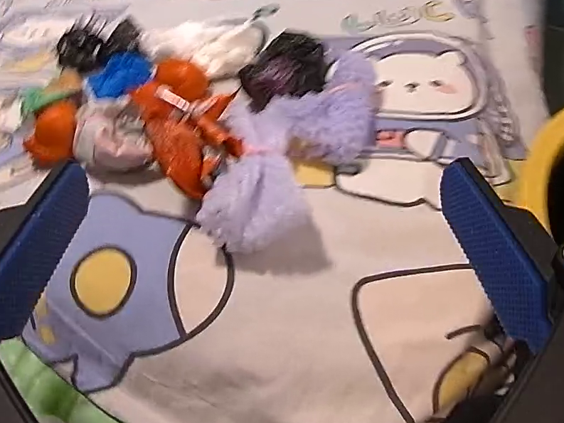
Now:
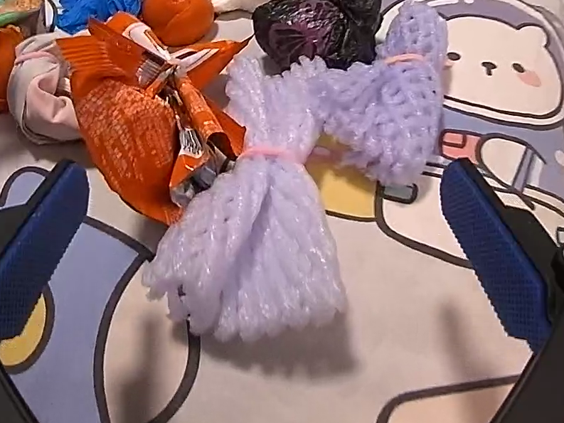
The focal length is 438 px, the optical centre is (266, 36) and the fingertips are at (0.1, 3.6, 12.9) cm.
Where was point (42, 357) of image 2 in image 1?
[132, 296]
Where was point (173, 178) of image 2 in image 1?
[203, 173]
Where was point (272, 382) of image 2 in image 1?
[279, 279]
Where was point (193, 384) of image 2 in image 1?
[232, 289]
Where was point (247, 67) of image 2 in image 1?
[239, 107]
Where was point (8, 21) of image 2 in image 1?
[60, 98]
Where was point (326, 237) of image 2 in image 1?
[301, 195]
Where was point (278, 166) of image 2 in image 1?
[266, 157]
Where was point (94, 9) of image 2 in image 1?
[123, 85]
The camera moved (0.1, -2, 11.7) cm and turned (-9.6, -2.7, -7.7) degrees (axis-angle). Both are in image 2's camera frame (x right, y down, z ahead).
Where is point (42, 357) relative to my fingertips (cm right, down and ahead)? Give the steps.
Match in image 1: (132, 296)
Lens distortion: too large to triangulate
Depth: about 11.3 cm
Right of the camera: about -8.3 cm
Down from the camera: about 11.9 cm
Offset = (right, down, depth) - fingertips = (-8.3, 11.9, 11.3) - (0.1, 3.6, 12.9) = (-8.4, 8.3, -1.6) cm
Between the fingers? no
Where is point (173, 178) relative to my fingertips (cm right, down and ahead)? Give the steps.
Match in image 1: (203, 173)
Lens distortion: small
Without the rotation = (203, 173) rotated by (9.6, 2.7, 7.7) degrees = (214, 88)
Shift in y = 88 - 178 = -90 px
Pixels from centre = 88 - 36 = 52 px
Depth = (focal length * move down - pixels from centre * move ahead) / shift = (438 * (-2) - 52 * 11.7) / (-90) = (-876 - 608.4) / (-90) = -1484.4 / (-90) = 16.5 cm
Right of the camera: about -3.6 cm
Down from the camera: about 5.6 cm
Offset = (right, down, depth) - fingertips = (-3.6, 5.6, 16.5) - (0.1, 3.6, 12.9) = (-3.7, 2.0, 3.6) cm
Between the fingers? no
